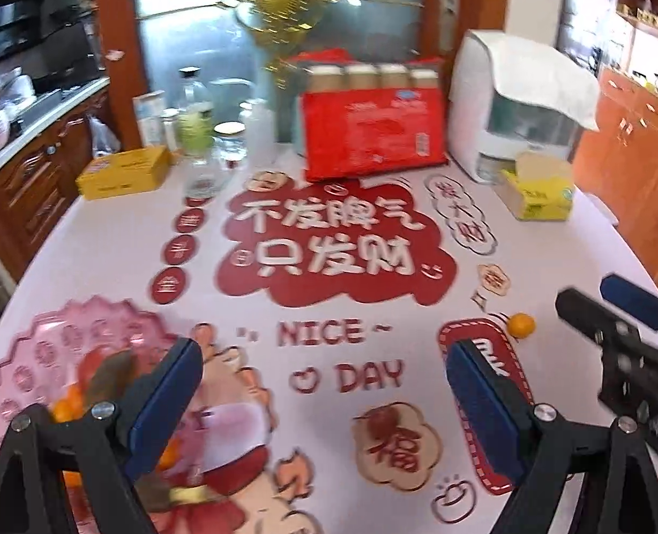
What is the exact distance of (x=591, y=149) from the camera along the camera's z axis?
1.56m

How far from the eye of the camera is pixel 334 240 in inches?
18.27

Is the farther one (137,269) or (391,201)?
(391,201)

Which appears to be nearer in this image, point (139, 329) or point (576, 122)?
point (139, 329)

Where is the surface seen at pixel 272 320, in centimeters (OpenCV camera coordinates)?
(-6.4, 6.1, 36.7)

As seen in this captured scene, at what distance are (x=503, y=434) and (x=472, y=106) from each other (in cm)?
60.3

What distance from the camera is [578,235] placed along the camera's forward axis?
0.50m

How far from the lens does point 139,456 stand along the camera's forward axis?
6.2cm

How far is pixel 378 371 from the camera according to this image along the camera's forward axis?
0.33m

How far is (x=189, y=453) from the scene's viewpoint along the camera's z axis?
202 mm

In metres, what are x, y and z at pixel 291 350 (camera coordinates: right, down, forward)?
(-0.040, 0.089, 0.341)

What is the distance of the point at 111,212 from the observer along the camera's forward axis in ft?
1.65

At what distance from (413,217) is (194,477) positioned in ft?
1.50

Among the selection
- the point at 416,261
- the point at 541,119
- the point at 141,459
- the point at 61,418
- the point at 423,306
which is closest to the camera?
the point at 141,459

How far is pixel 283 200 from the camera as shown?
1.734 feet

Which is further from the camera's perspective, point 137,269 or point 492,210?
point 492,210

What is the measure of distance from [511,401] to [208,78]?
2.443ft

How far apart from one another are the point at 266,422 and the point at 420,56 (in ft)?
2.33

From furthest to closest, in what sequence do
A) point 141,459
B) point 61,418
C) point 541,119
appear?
point 541,119
point 61,418
point 141,459

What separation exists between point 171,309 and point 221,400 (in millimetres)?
139

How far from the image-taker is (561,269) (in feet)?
1.43

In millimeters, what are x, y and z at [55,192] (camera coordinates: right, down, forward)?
(-1316, -343, 1150)

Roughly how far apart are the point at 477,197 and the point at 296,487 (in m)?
0.55
